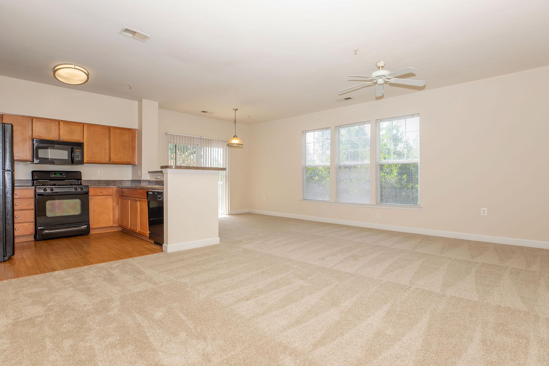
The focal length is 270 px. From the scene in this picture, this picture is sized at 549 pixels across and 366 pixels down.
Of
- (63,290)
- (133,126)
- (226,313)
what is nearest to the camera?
(226,313)

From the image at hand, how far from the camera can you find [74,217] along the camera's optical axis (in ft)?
16.9

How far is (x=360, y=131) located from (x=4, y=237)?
21.3 feet

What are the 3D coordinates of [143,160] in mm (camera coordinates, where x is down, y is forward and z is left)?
(-517, 6148, 2939)

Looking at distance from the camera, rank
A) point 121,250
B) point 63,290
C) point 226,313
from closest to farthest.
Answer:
point 226,313
point 63,290
point 121,250

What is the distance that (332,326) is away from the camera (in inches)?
79.2

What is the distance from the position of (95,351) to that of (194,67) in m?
3.95

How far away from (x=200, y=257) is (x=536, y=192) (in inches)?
211

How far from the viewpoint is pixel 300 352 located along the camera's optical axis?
1712 millimetres

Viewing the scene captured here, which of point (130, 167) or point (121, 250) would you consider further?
point (130, 167)

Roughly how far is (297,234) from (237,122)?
4.66 meters

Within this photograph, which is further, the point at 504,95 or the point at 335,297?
the point at 504,95

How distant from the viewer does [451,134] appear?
16.9ft

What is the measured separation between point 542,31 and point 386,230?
394 centimetres

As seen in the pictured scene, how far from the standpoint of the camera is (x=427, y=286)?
9.17ft

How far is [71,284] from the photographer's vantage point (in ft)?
9.25

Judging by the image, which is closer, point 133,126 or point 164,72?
point 164,72

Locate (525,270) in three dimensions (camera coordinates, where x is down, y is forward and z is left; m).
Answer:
(1.05, 3.26, -2.99)

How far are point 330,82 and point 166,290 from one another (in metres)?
4.30

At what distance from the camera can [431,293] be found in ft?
8.55

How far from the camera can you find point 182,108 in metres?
6.94

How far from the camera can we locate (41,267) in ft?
11.0

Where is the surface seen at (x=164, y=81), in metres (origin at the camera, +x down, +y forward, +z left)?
(-1.86, 5.03, 2.02)
